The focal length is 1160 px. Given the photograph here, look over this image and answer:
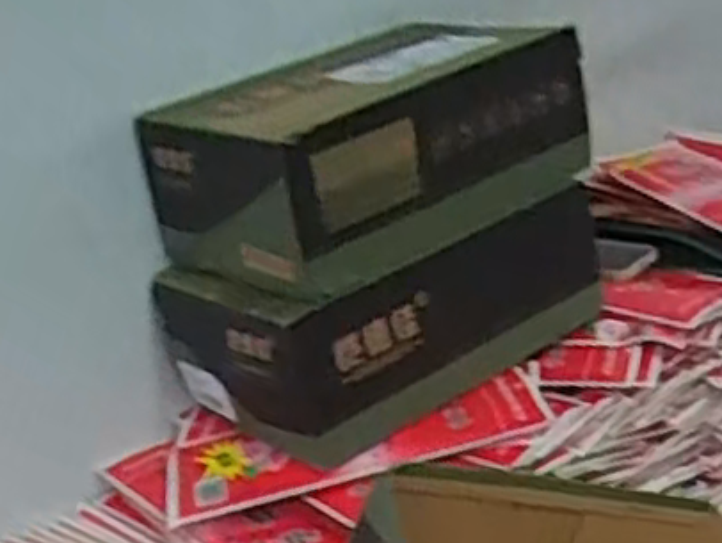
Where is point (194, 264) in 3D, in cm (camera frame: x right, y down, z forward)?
(-13.4, -0.6, 94.3)

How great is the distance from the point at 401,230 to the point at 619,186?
437 millimetres

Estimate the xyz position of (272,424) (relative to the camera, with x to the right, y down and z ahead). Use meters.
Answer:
(-0.069, 0.119, 0.904)

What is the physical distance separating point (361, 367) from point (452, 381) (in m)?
0.11

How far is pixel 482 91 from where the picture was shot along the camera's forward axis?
894mm

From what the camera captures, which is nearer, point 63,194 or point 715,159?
point 63,194

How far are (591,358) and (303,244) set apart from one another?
0.30 metres

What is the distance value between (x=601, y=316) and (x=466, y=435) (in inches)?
8.10

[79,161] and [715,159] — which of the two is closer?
[79,161]

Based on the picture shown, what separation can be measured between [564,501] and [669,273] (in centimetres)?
31.0

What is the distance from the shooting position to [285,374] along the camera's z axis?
847mm

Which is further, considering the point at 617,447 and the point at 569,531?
the point at 617,447

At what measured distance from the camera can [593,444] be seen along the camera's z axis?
927mm

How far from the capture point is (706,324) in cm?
99.6

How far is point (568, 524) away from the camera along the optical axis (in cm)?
85.5

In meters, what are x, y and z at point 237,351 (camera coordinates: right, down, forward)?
(-0.093, 0.061, 0.879)

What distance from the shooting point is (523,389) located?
36.60 inches

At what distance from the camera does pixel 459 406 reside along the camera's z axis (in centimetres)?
91.7

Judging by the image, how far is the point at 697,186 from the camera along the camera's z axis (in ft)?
4.00

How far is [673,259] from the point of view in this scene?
3.592 ft

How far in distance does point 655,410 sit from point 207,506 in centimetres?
39.6

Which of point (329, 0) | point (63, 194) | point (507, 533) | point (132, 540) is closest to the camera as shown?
point (507, 533)

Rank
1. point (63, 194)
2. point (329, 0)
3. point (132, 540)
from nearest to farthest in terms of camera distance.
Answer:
point (132, 540)
point (63, 194)
point (329, 0)
